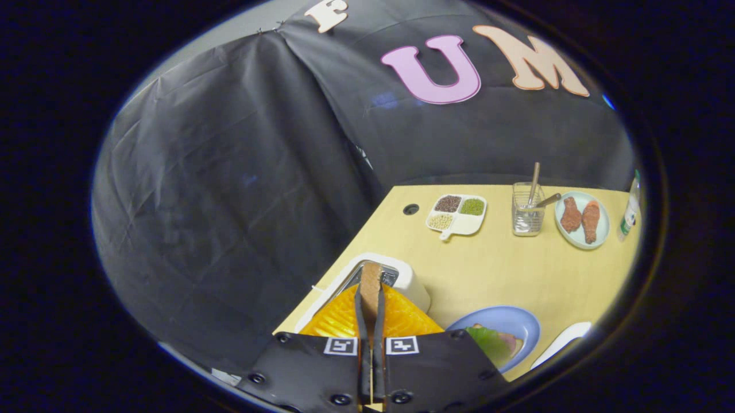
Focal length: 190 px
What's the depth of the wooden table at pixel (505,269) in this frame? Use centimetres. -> 31.1 cm.
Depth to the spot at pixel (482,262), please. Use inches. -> 14.0 in.
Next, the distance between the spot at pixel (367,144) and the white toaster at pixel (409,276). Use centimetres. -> 70.5 cm.
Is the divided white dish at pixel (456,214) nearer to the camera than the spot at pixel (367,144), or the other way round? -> The divided white dish at pixel (456,214).
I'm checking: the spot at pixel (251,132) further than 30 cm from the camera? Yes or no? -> Yes.
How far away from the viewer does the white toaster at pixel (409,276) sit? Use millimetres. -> 226 mm.
